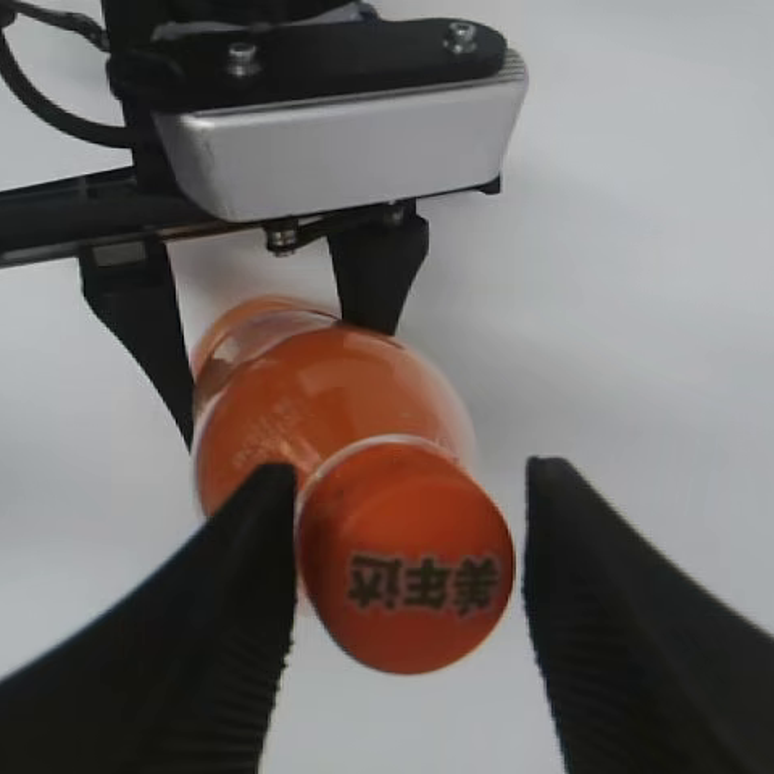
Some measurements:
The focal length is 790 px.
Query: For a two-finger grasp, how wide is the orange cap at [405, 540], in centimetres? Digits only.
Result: 3
